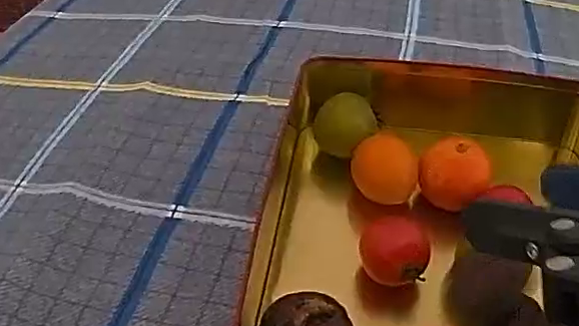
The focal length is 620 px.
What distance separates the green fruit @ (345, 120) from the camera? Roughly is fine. That's 33 centimeters.
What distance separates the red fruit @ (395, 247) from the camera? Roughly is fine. That's 26 centimeters.
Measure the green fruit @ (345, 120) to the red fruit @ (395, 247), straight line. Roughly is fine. Somewhere around 9 centimeters.
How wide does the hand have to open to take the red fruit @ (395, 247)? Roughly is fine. Probably around 3 centimeters.
